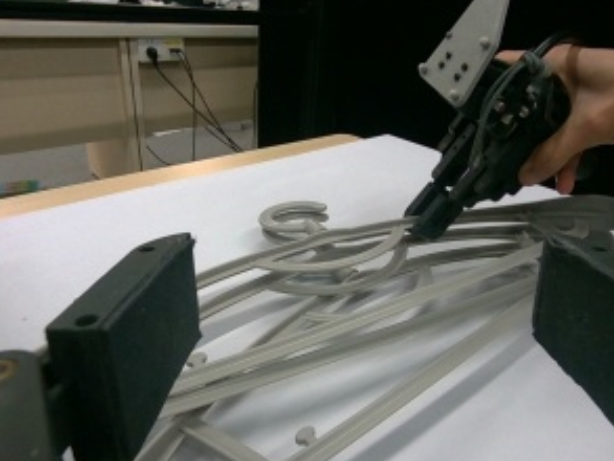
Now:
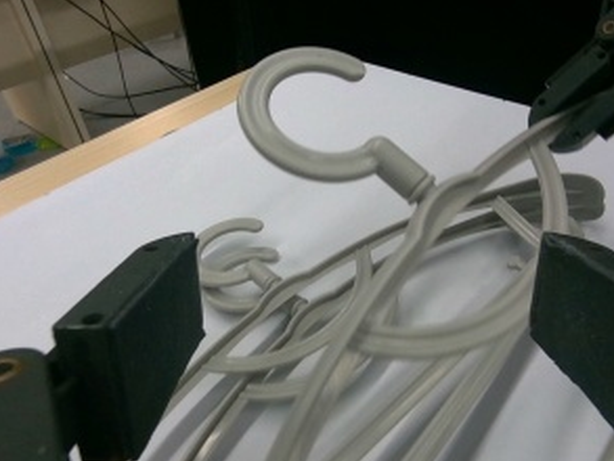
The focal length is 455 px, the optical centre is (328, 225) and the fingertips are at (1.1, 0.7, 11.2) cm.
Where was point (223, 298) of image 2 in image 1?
[280, 239]
